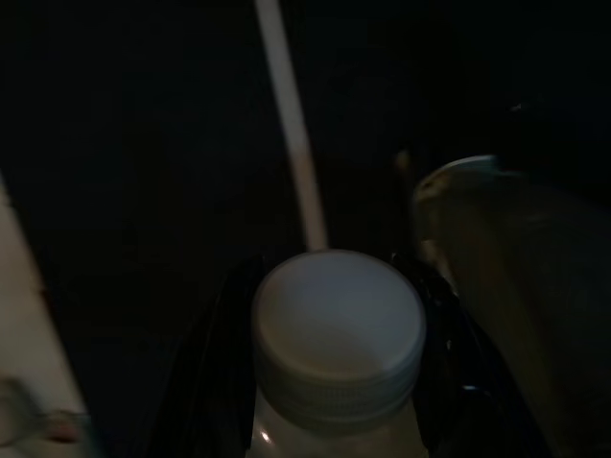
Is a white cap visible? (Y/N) Y
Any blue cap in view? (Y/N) N
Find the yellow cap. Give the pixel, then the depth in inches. This photo doesn't show any yellow cap.
